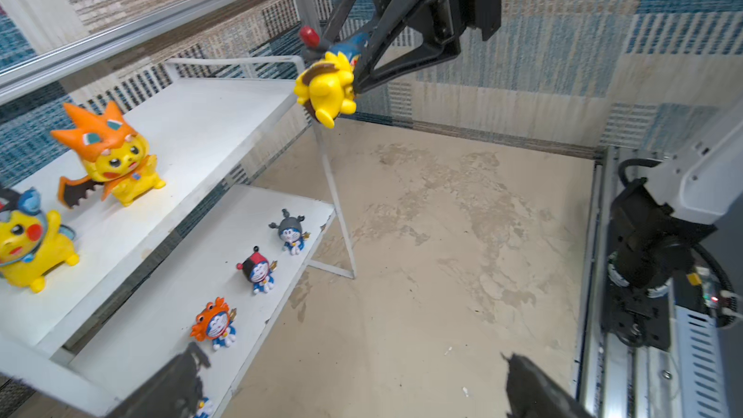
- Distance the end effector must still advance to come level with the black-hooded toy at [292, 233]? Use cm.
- Still 25.6 centimetres.
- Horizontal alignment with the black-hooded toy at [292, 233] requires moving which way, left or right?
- Looks like left.
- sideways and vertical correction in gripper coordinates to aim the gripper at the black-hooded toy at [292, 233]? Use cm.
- Go 6.9 centimetres to the left and 12.0 centimetres down.
